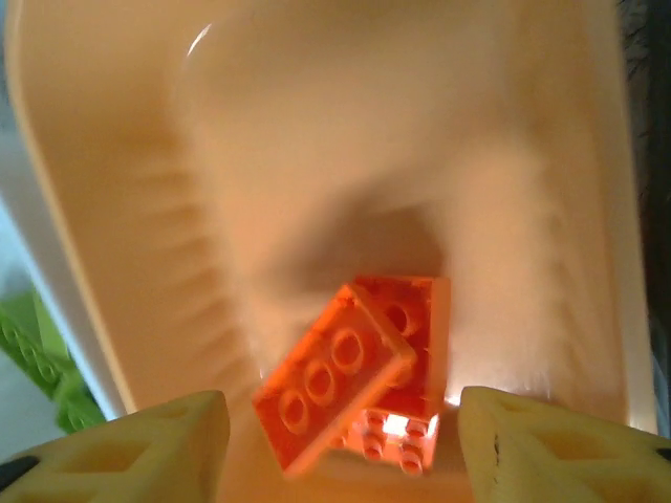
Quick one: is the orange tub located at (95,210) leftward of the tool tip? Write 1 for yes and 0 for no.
1
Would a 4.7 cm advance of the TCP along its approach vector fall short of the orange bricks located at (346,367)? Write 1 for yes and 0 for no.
0
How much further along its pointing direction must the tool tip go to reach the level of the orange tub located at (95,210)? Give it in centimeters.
7.1
